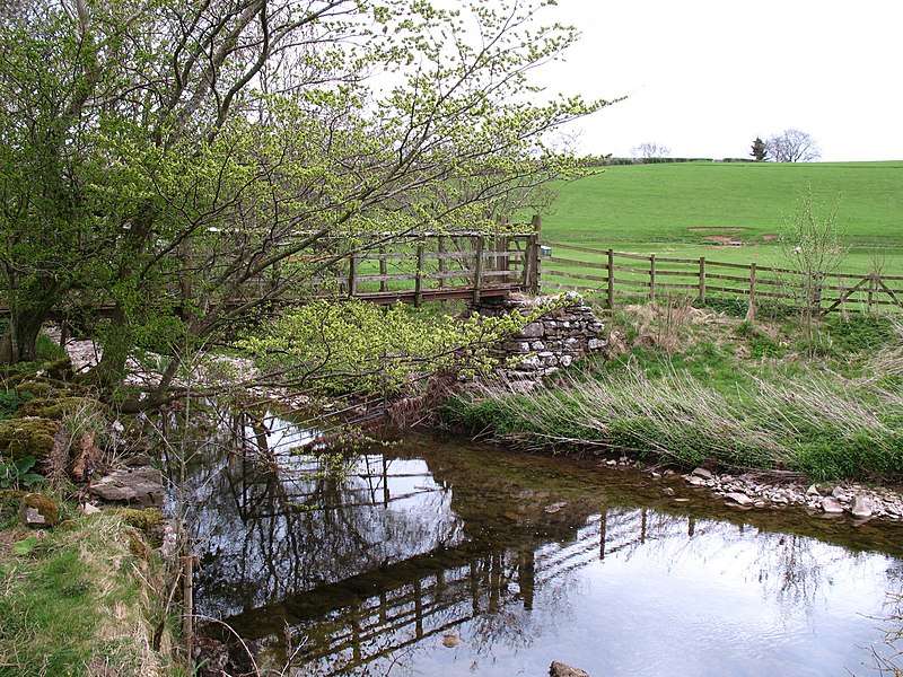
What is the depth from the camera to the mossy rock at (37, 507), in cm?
607.8
